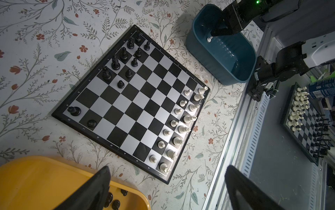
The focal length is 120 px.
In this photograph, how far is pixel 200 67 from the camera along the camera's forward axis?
15.73 inches

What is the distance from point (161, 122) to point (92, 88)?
174 mm

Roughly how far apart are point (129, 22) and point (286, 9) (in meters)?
0.385

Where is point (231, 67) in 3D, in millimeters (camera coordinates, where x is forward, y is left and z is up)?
(451, -246, 135)

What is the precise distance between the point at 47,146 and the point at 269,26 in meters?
0.937

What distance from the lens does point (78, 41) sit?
11.11 inches

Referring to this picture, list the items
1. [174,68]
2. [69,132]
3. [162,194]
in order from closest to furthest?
[69,132]
[162,194]
[174,68]

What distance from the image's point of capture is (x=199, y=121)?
1.186ft

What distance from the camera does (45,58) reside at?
254mm

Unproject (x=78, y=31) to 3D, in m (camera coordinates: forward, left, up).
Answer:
(0.286, 0.219, 0.166)

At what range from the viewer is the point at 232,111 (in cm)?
41.6

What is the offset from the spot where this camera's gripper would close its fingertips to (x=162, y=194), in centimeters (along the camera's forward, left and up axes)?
(19.5, 1.1, -15.6)

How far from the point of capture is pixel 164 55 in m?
0.341

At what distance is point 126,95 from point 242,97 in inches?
16.45

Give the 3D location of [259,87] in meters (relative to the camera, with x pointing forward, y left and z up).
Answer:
(0.464, -0.365, 0.063)

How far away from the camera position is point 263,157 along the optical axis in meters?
0.429

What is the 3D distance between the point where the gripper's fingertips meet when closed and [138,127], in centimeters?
19.9

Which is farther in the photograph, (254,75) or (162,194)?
(254,75)

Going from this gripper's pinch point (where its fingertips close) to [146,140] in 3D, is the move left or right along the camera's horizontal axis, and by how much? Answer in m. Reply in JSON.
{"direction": "left", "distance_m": 0.050}

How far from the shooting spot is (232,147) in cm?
39.0

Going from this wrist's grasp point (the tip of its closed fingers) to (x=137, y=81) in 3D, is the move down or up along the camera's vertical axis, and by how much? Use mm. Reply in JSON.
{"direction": "up", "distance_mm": 107}

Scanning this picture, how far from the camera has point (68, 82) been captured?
26.1 cm

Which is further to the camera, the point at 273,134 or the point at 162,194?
the point at 273,134

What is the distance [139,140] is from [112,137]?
0.060 m

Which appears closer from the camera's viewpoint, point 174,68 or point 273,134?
point 174,68

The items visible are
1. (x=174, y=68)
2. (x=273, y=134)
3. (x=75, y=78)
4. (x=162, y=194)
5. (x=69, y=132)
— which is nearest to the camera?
(x=69, y=132)

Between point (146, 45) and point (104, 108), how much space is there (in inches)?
7.43
